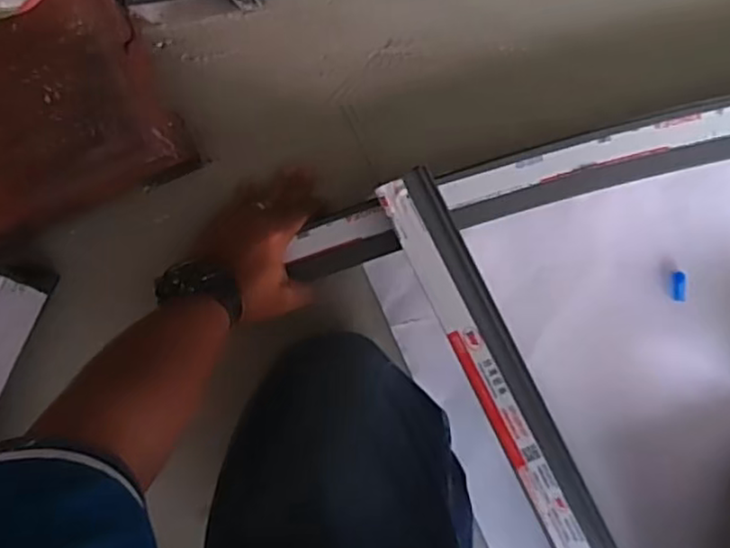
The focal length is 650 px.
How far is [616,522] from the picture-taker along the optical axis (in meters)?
0.665

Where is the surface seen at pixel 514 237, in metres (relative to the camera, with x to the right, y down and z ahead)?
(0.142, -0.038, 0.639)

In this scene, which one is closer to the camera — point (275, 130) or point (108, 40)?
point (108, 40)

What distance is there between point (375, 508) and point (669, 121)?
0.402m

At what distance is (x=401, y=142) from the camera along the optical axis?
64.8 cm

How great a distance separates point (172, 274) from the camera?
0.542 metres

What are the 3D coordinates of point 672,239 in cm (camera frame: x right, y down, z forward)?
(28.8, -3.6, 63.7)

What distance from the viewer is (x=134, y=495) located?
11.55 inches

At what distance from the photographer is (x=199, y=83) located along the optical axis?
0.647 m

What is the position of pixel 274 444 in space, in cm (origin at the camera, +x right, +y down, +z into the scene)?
(-7.2, 13.0, 51.8)

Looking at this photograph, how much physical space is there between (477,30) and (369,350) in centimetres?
32.4

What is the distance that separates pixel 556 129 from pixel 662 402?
10.92 inches

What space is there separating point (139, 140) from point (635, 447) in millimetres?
541

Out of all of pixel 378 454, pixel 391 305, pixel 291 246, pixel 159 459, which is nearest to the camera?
pixel 159 459

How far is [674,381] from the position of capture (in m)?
0.650

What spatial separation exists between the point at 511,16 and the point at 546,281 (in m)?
0.257

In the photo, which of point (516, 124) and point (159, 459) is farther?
point (516, 124)

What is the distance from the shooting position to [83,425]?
33.5 cm

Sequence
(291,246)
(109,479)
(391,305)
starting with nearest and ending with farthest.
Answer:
(109,479) → (291,246) → (391,305)

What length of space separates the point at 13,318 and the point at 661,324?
633 millimetres

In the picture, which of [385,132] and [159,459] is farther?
[385,132]

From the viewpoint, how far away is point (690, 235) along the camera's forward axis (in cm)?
63.6

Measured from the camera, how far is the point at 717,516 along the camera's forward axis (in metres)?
0.659
